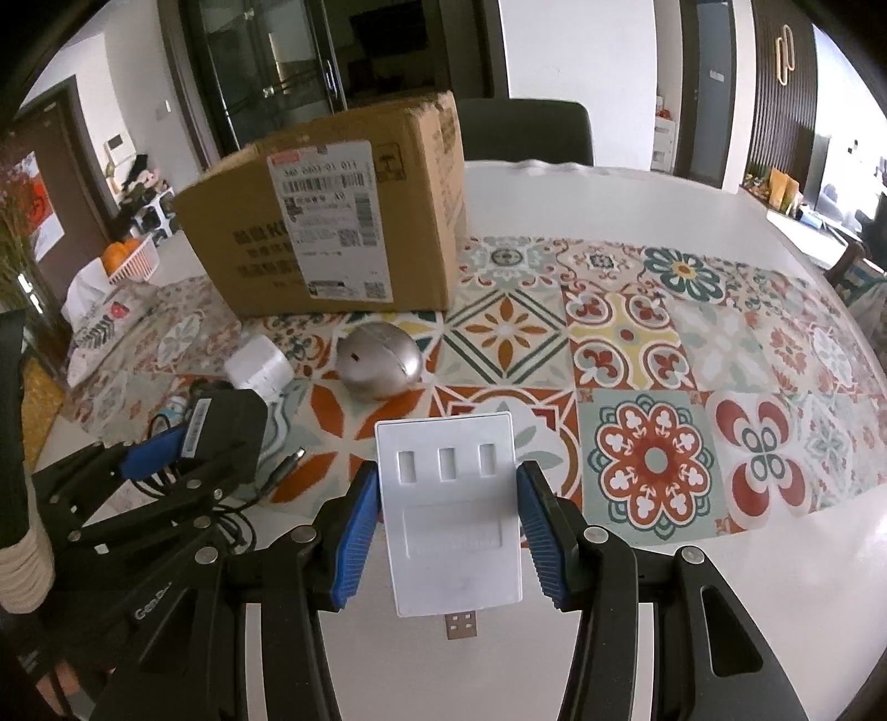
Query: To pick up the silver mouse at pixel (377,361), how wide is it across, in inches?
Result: I'd estimate 2.0 in.
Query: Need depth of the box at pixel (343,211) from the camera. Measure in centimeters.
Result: Approximately 19.5 cm.
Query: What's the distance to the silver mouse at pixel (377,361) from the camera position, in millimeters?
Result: The camera is 199 mm from the silver mouse at pixel (377,361).
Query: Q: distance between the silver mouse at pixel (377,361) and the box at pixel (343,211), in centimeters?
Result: 10.2 cm
